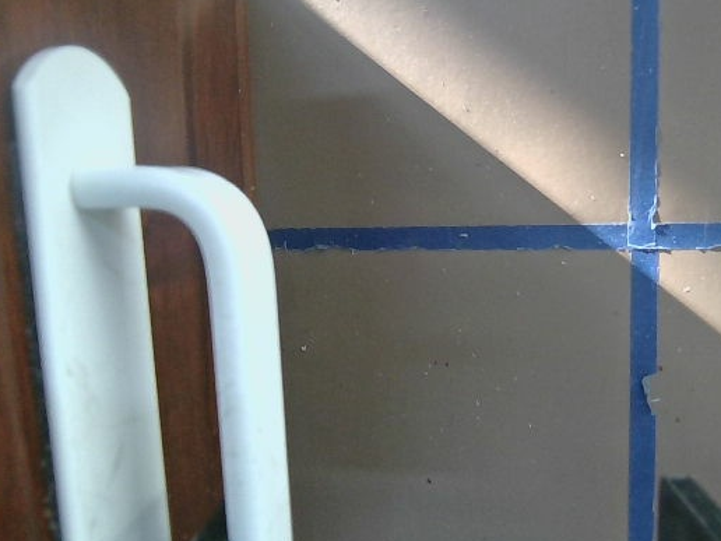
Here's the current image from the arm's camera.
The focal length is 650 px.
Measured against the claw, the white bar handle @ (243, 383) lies left.
